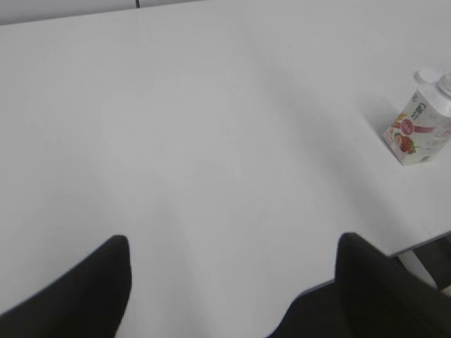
Query: Estimate the left/right move needed to align the gripper with the bottle located at (418, 130).
[A] right by 21.8 cm [B] left by 21.8 cm
Result: A
Query: How far does the camera sit from the bottle located at (418, 130)?
[A] 79.6 cm [B] 40.3 cm
Result: B
